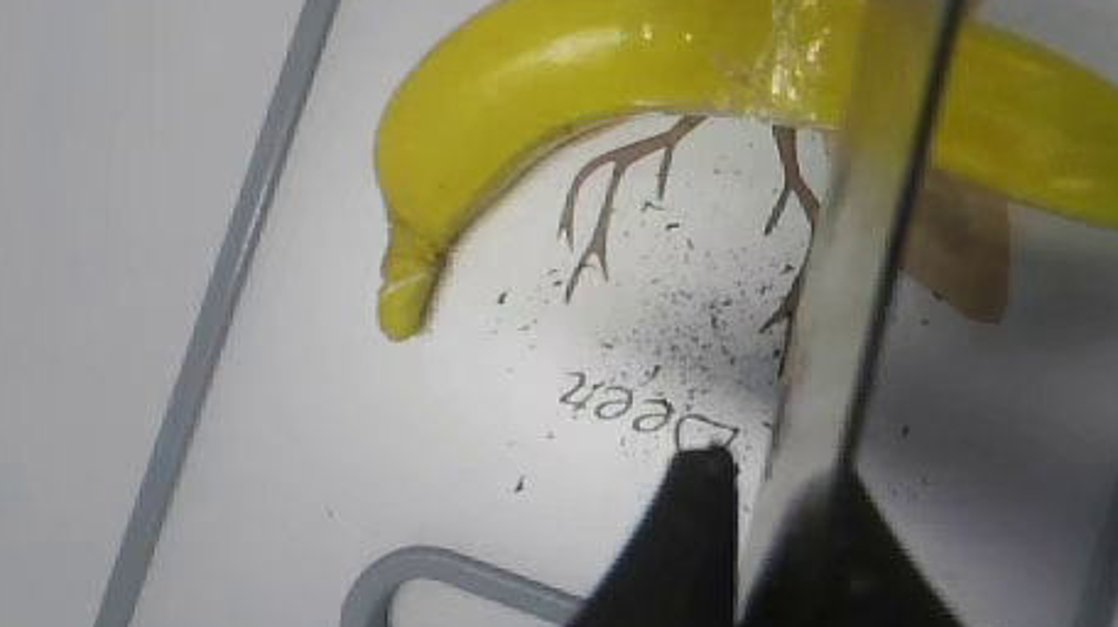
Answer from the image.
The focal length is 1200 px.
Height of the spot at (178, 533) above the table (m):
0.000
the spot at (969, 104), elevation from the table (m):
0.034
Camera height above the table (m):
0.287
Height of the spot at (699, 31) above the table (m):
0.035
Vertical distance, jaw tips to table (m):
0.167
